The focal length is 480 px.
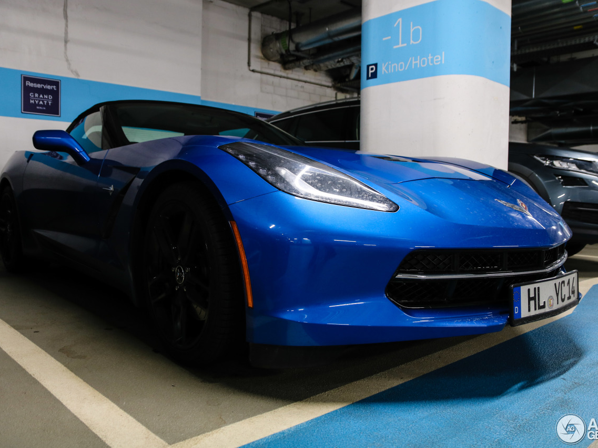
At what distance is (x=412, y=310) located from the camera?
137 cm

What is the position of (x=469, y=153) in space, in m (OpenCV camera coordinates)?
(1.19, -0.49, 3.39)

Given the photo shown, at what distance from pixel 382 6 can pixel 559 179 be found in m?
1.84

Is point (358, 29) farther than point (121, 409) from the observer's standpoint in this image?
Yes

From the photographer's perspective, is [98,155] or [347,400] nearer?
[347,400]

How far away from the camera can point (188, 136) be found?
5.66ft

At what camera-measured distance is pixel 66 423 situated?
48.9 inches

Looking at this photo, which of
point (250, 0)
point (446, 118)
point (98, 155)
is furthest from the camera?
point (250, 0)

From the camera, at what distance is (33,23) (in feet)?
18.1

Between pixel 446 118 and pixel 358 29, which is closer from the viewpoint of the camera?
pixel 446 118

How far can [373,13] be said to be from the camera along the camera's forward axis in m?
3.69

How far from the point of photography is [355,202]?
53.4 inches

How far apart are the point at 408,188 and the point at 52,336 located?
1513mm

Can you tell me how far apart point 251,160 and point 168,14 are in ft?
20.0

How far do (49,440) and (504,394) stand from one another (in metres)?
1.25

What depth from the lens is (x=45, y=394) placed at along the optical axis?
1414 millimetres

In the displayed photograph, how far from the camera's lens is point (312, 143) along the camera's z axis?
15.4 ft

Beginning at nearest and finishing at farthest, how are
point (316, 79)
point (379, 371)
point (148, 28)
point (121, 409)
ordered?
point (121, 409)
point (379, 371)
point (148, 28)
point (316, 79)

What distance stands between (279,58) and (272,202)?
811 cm

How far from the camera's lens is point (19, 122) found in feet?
18.1

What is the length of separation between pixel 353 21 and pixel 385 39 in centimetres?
392

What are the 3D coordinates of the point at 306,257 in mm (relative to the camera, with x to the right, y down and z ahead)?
(19, 87, 1273)

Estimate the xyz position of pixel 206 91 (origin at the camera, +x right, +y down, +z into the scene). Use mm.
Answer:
(-1521, -2186, 7953)
